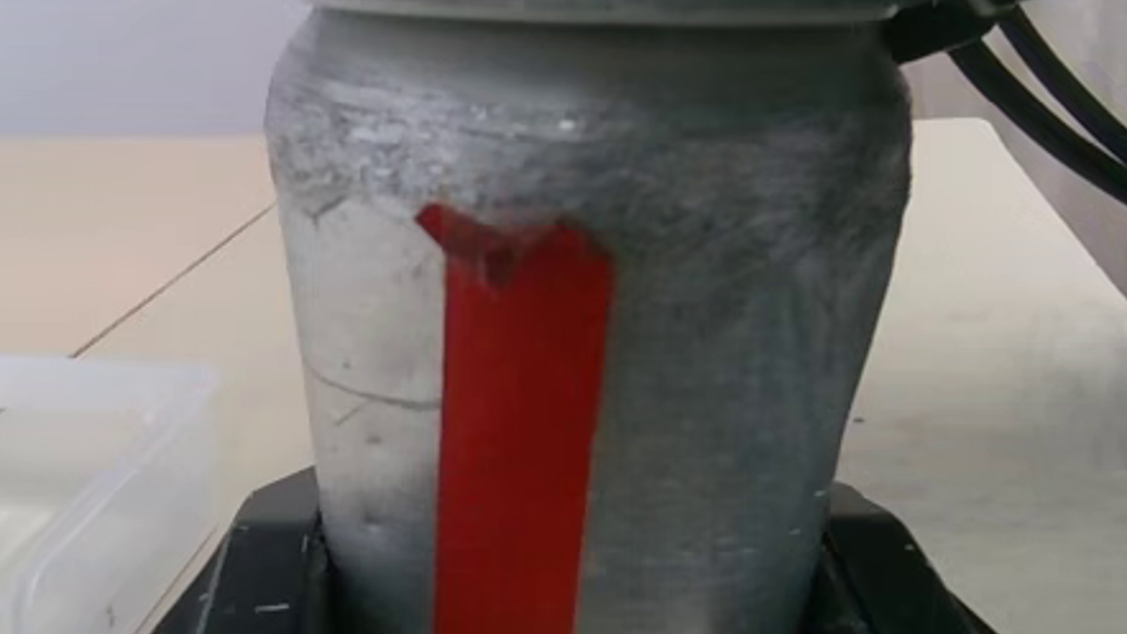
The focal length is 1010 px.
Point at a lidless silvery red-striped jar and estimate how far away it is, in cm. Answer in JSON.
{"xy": [678, 129], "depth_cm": 5.5}
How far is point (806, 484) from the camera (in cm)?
6.7
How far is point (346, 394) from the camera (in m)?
0.067
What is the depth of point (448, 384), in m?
0.061
